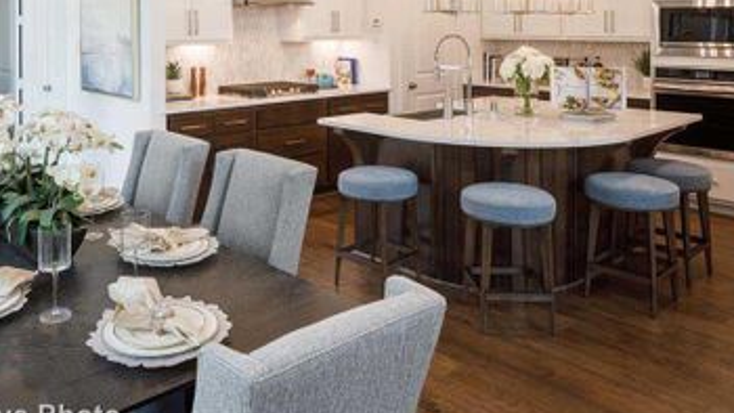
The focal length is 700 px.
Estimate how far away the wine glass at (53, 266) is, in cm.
176.2
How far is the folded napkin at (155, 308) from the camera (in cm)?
161.1
